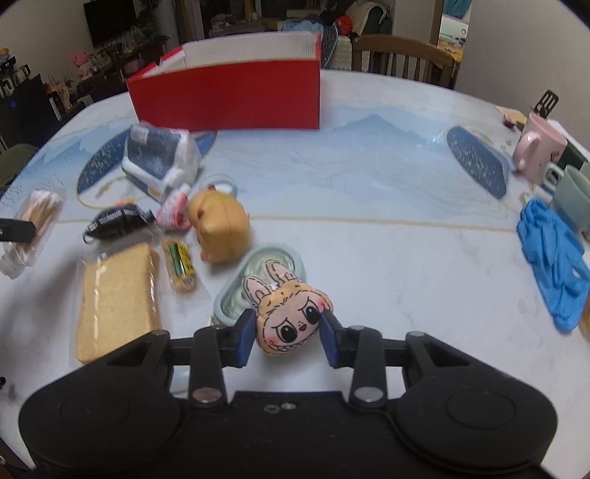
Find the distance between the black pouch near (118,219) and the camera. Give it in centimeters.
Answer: The black pouch near (118,219) sits about 22.3cm away.
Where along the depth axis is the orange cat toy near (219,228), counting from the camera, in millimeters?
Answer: 198mm, roughly.
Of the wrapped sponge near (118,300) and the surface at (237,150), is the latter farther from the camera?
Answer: Yes.
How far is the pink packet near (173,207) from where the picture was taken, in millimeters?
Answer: It's roughly 242mm from the lens.
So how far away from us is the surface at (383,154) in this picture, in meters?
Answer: About 0.321m.
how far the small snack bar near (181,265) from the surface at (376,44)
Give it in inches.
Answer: They're about 42.4in apart.
